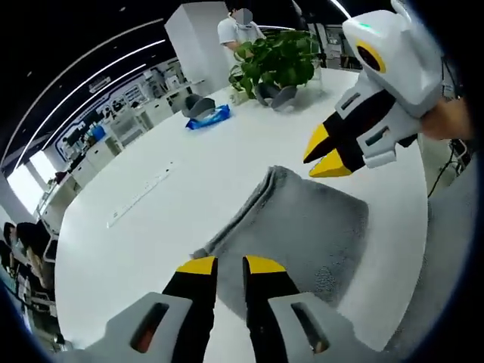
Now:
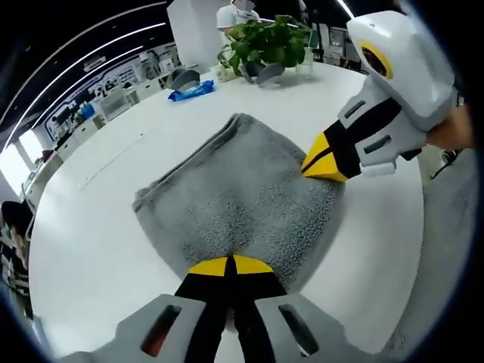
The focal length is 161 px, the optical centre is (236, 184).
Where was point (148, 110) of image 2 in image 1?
[166, 138]
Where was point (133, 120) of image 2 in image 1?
[152, 150]
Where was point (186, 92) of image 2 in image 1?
[204, 120]
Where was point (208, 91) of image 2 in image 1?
[225, 117]
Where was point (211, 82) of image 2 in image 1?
[226, 107]
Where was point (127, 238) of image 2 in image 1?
hidden
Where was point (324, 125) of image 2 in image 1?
hidden
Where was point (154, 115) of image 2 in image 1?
[175, 145]
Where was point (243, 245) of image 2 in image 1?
hidden
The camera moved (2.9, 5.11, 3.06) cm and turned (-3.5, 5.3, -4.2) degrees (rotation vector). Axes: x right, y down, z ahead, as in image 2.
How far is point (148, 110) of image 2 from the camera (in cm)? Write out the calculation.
Same point in image 1: (166, 138)
Lens distortion: too large to triangulate
Depth by eye ≈ 53.0 cm
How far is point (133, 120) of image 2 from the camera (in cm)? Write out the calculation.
Same point in image 1: (152, 150)
Lens distortion: too large to triangulate
Depth by eye ≈ 48.8 cm
